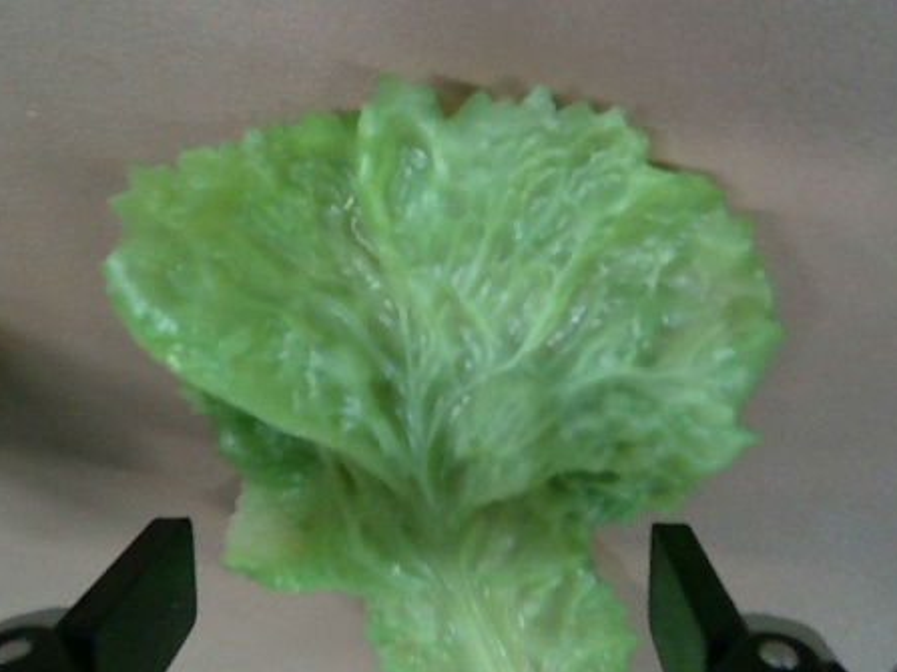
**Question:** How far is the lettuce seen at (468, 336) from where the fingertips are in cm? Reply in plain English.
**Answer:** Straight-line range from the fingertips to the lettuce seen at (468, 336): 5.6 cm.

